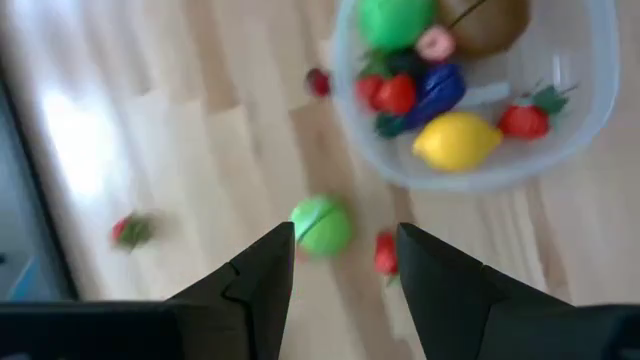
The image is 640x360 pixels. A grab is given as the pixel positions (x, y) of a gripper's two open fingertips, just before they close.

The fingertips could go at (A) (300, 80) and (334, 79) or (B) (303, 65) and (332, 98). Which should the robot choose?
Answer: A

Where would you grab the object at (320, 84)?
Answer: [[296, 80], [339, 84]]

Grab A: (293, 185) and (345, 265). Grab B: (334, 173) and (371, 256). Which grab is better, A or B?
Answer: A

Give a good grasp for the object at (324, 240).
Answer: [[297, 192], [357, 248]]

